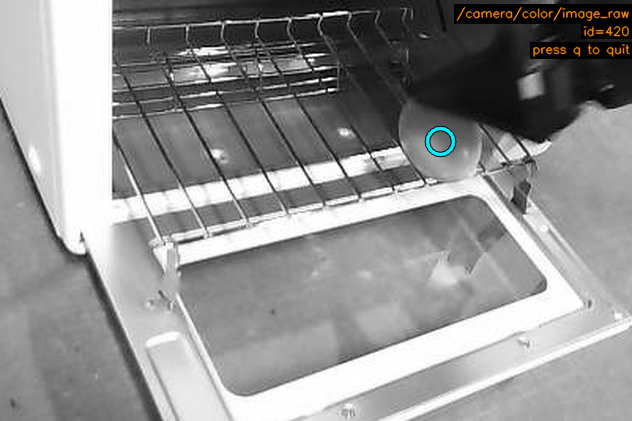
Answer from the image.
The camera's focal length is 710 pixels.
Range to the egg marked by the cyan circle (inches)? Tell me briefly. Somewhere near 16.5 inches.
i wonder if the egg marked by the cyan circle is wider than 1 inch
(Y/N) Y
